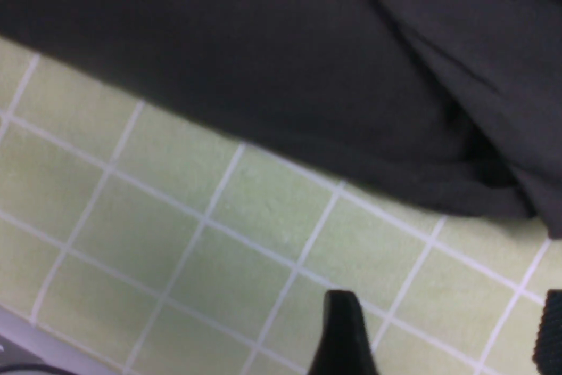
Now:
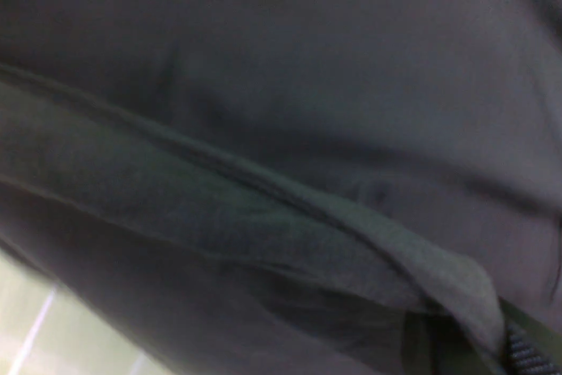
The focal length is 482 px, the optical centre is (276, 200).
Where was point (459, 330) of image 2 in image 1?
on the gripper
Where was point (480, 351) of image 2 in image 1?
on the gripper
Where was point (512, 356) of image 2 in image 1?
on the gripper
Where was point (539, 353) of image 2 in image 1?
on the gripper
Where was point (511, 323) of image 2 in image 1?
on the gripper
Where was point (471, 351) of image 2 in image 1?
on the gripper
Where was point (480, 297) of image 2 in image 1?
on the gripper
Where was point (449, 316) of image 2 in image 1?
on the gripper
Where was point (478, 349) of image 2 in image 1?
on the gripper
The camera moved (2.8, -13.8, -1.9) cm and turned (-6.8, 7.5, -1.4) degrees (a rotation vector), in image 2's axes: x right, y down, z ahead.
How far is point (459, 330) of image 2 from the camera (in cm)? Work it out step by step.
In image 1: it moves with the camera, so can't triangulate
Depth ≈ 9.4 cm
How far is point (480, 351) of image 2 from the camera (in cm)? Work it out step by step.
In image 1: it moves with the camera, so can't triangulate
Depth ≈ 9.0 cm
